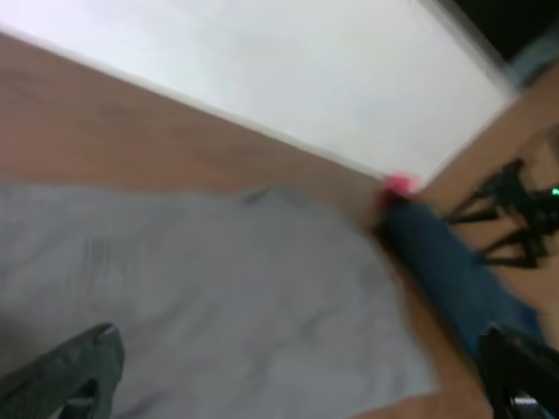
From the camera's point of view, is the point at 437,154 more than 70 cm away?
yes
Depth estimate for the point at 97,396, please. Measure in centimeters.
8.7
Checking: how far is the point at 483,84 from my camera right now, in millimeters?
837
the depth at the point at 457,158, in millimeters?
990
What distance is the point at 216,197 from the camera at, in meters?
0.487
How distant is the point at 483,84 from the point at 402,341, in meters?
0.646
